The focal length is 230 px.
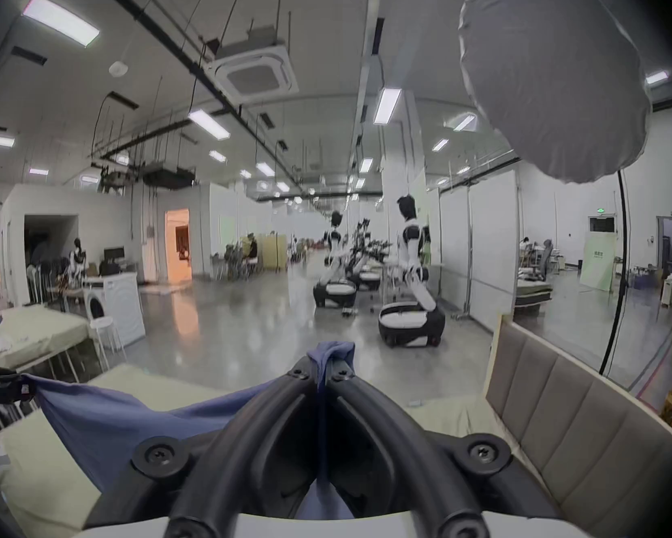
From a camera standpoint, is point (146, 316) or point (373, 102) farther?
point (373, 102)

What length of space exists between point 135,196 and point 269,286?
5679 mm

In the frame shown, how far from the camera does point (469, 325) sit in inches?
105.24

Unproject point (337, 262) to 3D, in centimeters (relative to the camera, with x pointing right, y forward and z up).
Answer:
(2.8, 383.5, 10.1)

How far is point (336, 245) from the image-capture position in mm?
3732

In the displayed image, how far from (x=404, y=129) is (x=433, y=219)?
120.14 inches

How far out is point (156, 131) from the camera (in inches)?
131.32

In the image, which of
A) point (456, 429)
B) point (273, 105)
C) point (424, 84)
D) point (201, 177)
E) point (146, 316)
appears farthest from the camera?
point (201, 177)

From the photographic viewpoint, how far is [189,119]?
3363 millimetres

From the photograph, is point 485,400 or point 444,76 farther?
point 444,76

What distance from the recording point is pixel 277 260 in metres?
7.875

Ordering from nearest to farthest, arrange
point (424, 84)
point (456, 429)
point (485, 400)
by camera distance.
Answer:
1. point (456, 429)
2. point (485, 400)
3. point (424, 84)

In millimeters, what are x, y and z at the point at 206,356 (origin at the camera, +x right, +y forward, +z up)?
(-1386, 2128, -964)

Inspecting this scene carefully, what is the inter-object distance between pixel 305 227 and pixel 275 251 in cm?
134.7

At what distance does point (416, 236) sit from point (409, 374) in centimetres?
127.2

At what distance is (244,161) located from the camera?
307.20 inches

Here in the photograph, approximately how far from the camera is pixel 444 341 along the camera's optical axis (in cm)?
236.9

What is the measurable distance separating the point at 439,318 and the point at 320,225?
6.310m

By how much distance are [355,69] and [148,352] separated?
6.649 meters

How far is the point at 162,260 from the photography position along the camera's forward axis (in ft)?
21.365

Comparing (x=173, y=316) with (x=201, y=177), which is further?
(x=201, y=177)

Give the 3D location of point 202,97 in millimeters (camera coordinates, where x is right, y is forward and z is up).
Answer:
(-3295, 4067, 4319)

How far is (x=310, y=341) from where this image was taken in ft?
8.625
